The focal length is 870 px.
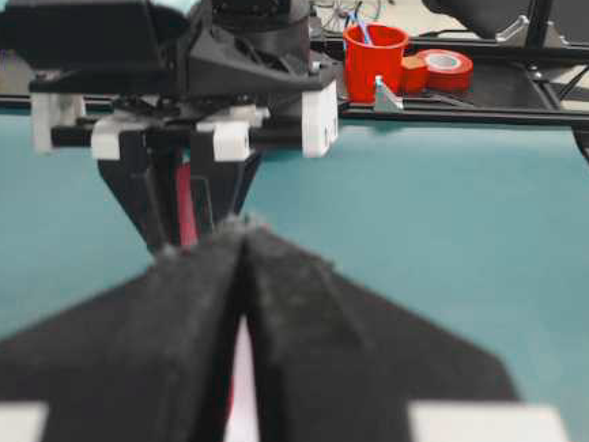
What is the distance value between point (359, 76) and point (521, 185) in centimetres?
19.2

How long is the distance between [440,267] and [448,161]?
15.4 centimetres

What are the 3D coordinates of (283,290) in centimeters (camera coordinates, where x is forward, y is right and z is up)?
(8.8, -0.1, -0.7)

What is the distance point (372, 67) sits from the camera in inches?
32.12

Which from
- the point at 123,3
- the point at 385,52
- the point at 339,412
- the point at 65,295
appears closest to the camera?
the point at 339,412

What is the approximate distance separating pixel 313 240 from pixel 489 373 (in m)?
0.568

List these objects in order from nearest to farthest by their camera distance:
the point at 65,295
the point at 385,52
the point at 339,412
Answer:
the point at 339,412
the point at 65,295
the point at 385,52

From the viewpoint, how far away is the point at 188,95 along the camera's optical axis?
1.245ft

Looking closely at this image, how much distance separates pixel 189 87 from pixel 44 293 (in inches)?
9.84

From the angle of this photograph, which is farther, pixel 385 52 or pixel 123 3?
pixel 385 52

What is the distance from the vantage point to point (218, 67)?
0.372 meters

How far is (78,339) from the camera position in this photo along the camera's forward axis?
0.233ft

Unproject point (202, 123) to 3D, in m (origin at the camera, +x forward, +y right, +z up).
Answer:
(0.387, -0.042, 0.044)

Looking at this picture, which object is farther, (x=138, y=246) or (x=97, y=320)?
(x=138, y=246)

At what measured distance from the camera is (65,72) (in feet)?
1.204

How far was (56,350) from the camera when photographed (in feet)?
0.225

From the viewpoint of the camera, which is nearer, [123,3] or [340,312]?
[340,312]

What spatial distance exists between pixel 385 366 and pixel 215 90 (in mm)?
321

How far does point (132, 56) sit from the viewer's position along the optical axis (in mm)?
330

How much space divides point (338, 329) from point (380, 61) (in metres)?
0.763

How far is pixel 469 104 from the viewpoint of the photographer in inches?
33.51

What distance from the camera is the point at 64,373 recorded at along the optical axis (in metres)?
0.064

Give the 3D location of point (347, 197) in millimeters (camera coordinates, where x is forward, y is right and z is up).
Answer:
(688, 42, 18)
